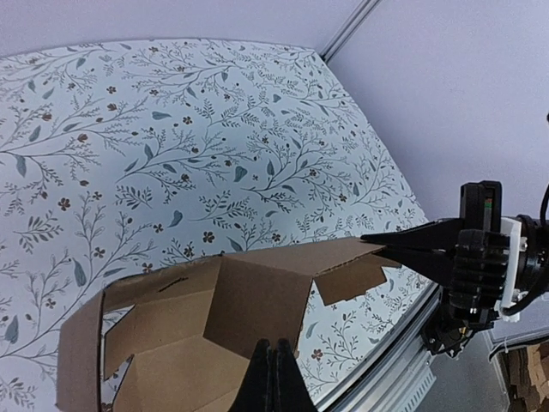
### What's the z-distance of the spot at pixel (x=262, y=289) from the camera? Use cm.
11.7 cm or so.

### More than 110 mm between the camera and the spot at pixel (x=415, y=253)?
Yes.

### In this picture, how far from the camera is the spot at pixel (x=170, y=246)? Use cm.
Roughly 35.3 cm from the viewpoint.

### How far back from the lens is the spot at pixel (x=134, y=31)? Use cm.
The camera is 46.5 cm from the spot at pixel (x=134, y=31).

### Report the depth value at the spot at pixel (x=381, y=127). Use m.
Somewhere near 0.778 m.

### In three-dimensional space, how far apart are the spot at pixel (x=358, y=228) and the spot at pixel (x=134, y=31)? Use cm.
Straight line: 58.3 cm.

